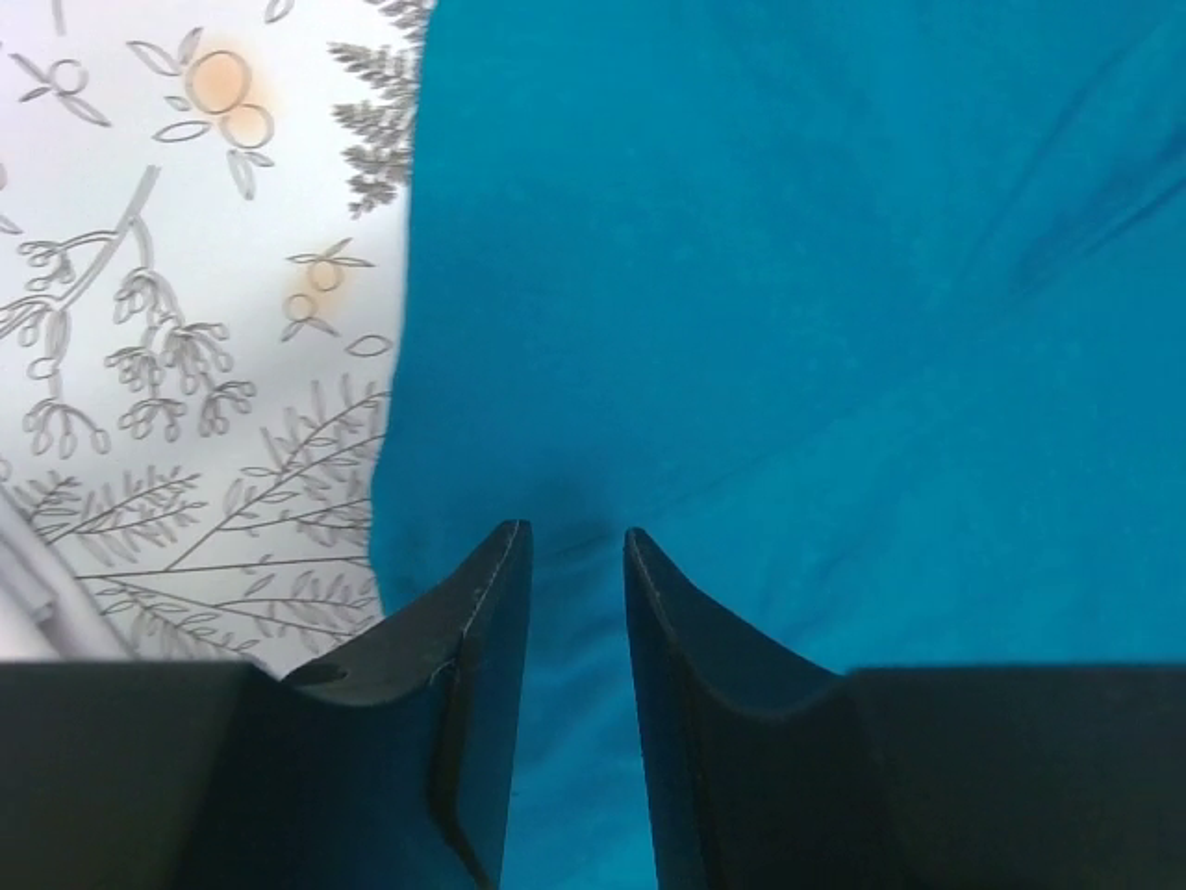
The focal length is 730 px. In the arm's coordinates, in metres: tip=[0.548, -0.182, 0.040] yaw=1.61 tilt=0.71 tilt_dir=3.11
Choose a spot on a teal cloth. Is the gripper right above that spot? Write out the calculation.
Teal cloth: pixel (797, 288)
Going straight down, the gripper lands at: (567, 514)
Offset right in the picture ~ 0.051 m
Offset up in the picture ~ 0.051 m
Picture right, in the arm's axes = (cos(yaw), sin(yaw)) = (cos(1.61), sin(1.61)) = (-0.039, 0.999)
Picture up, in the arm's axes = (-sin(yaw), cos(yaw)) = (-0.999, -0.039)
Move = offset right * picture right + offset up * picture up = 0.051 * (-0.039, 0.999) + 0.051 * (-0.999, -0.039) = (-0.053, 0.049) m
Goal = tip + move = (0.548, -0.182) + (-0.053, 0.049) = (0.495, -0.133) m
Length of the move = sqrt((-0.053)**2 + 0.049**2) = 0.072 m
Lined up (within 0.02 m)? 0.072 >= 0.02, so no
